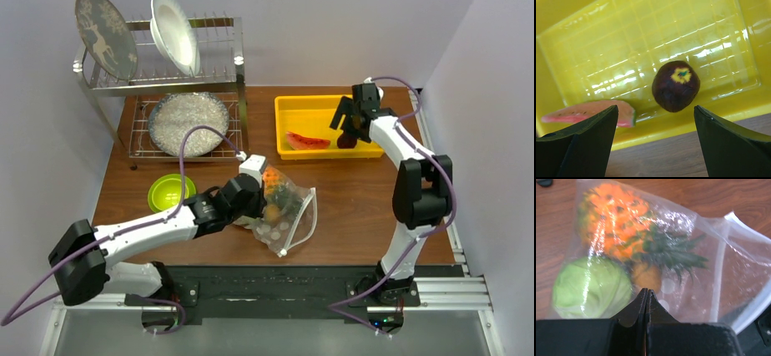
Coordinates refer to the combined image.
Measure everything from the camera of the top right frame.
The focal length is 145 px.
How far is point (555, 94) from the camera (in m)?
0.274
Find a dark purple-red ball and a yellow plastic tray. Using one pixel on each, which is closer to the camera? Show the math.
Dark purple-red ball: at (676, 86), depth: about 17.9 cm
Yellow plastic tray: at (628, 40), depth: about 24.0 cm
Compare the depths: 17.9 < 24.0
Closer to the camera: dark purple-red ball
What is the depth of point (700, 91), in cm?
23.2
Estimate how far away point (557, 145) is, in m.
0.061
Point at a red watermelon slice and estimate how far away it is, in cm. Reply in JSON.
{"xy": [587, 112], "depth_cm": 22.7}
